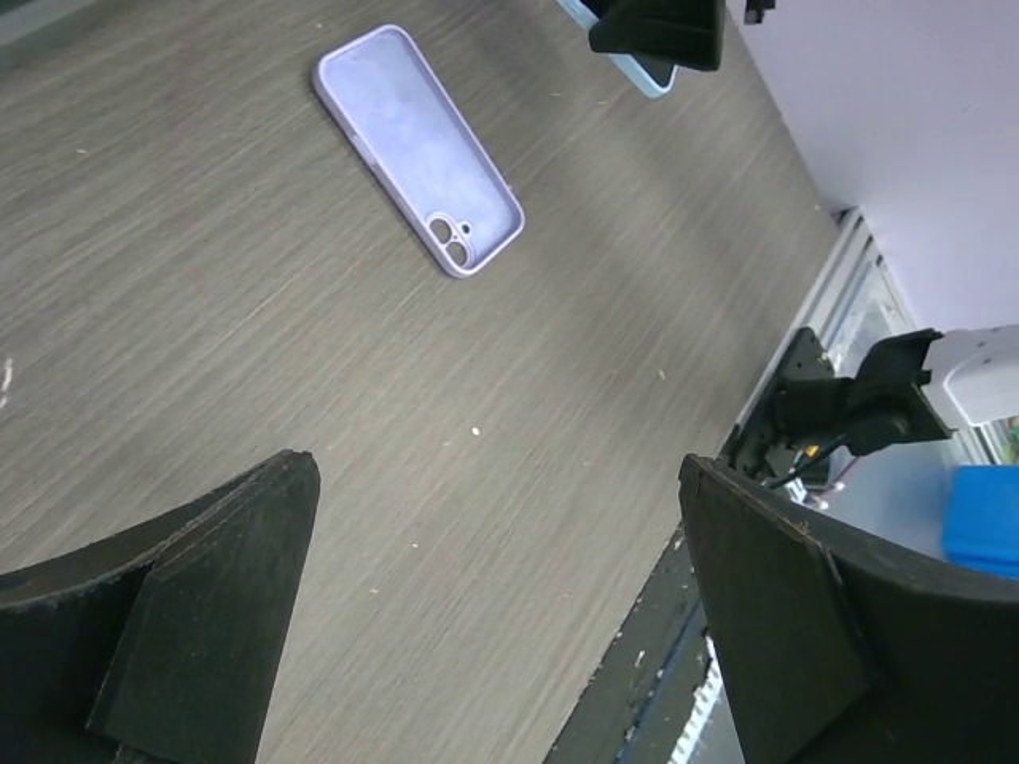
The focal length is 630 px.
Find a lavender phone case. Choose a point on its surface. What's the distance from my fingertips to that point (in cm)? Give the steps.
Where the fingertips would meet: pixel (497, 462), depth ≈ 14.9 cm
Lavender phone case: pixel (376, 83), depth ≈ 37.9 cm
Ahead = object depth − fingertip depth = 37.9 − 14.9 = 23.0 cm
Right of the fingertips ≈ -7.9 cm
Down from the fingertips ≈ -20.2 cm
Distance = √(ahead² + right² + down²) = √(23.0² + (-7.9)² + (-20.2)²) = 31.6 cm
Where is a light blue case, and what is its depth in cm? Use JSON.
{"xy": [639, 80], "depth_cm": 39.9}
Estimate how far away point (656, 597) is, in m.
0.484
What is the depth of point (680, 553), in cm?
50.4
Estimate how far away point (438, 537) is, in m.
0.380
